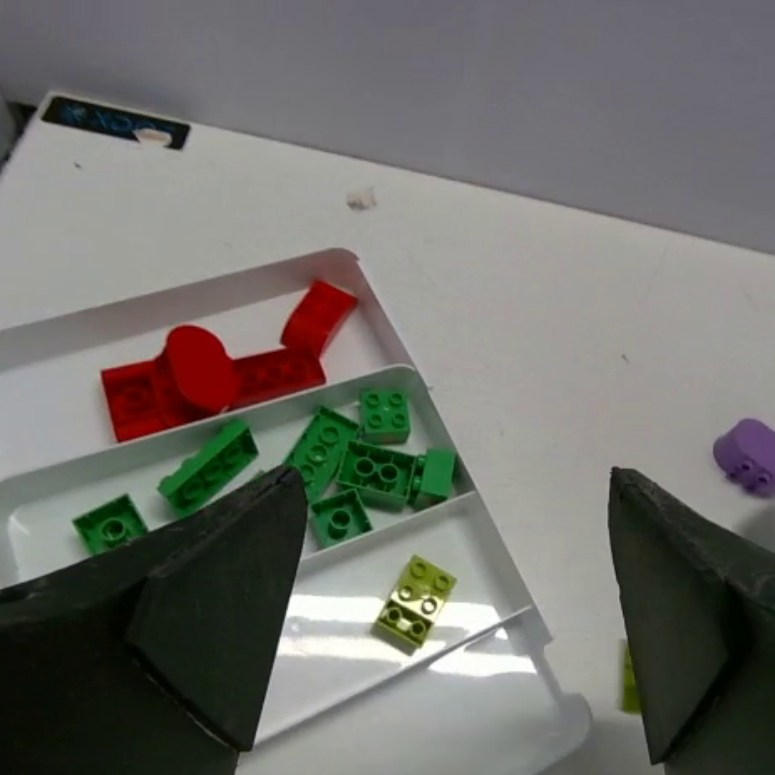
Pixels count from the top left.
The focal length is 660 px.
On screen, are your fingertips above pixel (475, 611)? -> Yes.
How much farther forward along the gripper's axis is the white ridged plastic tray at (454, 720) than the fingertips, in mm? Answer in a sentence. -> In the pointing direction, the distance still to close between the jaws and the white ridged plastic tray at (454, 720) is 20 millimeters.
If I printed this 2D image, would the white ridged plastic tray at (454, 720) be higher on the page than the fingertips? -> No.
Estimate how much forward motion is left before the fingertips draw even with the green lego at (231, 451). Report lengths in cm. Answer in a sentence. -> Looking down the gripper's axis, the fingertips are behind the green lego at (231, 451) by 15.9 centimeters.
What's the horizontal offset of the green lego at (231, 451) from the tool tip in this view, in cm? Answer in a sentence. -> Compared with the fingertips, the green lego at (231, 451) sits off to the side by 15.2 centimeters left.
